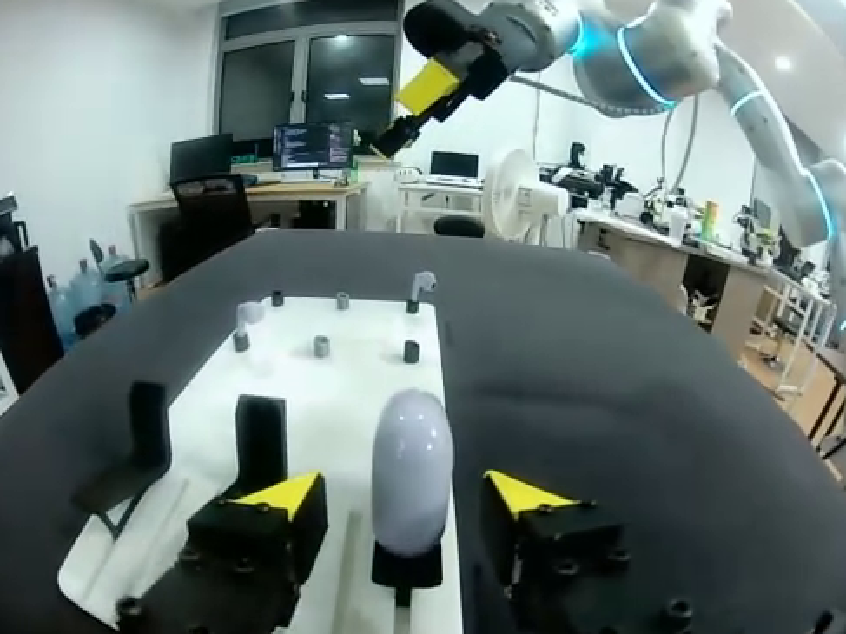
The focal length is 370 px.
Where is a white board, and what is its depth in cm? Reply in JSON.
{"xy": [343, 391], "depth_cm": 20.6}
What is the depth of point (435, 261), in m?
0.488
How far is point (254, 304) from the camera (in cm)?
23.3
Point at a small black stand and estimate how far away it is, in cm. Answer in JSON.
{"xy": [407, 567], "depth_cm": 9.1}
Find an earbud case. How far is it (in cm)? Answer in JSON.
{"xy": [412, 466], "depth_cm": 9.2}
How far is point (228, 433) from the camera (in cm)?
16.7
